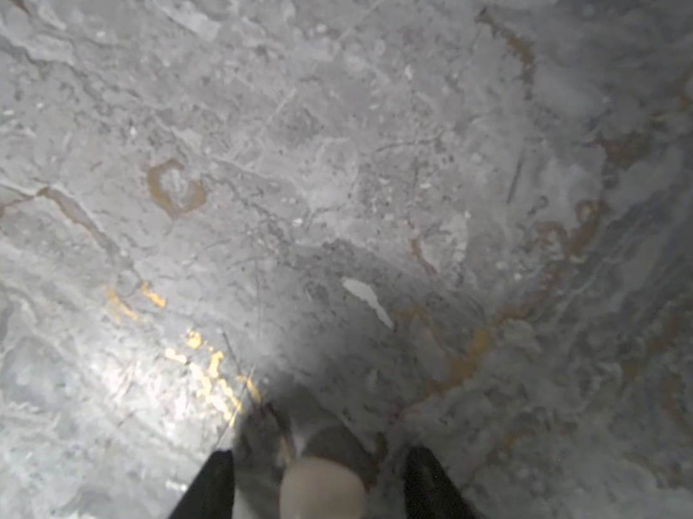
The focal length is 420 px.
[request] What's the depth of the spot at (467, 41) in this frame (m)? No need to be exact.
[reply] About 0.09 m.
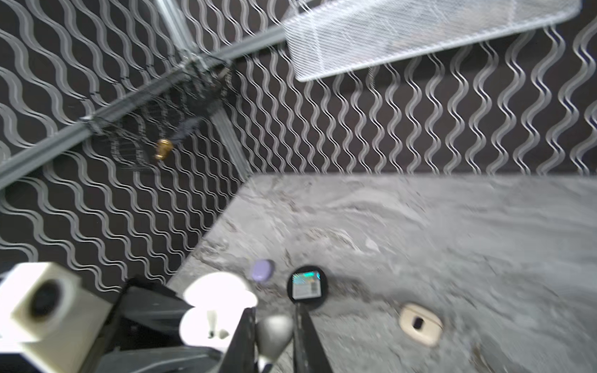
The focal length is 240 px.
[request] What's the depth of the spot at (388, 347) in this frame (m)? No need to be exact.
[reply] About 0.38 m.
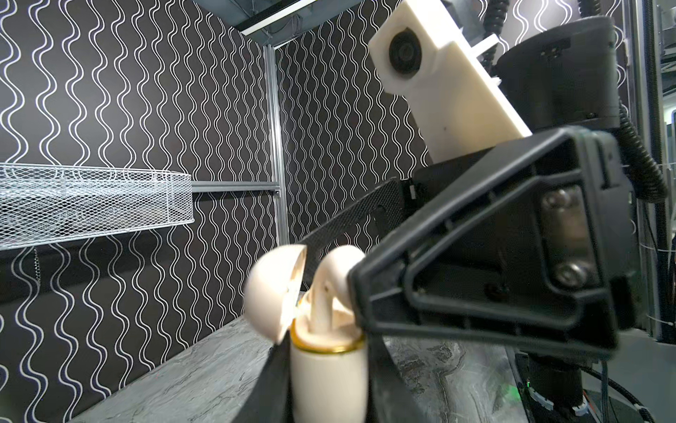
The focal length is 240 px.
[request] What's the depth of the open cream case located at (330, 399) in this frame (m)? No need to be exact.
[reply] About 0.06 m.
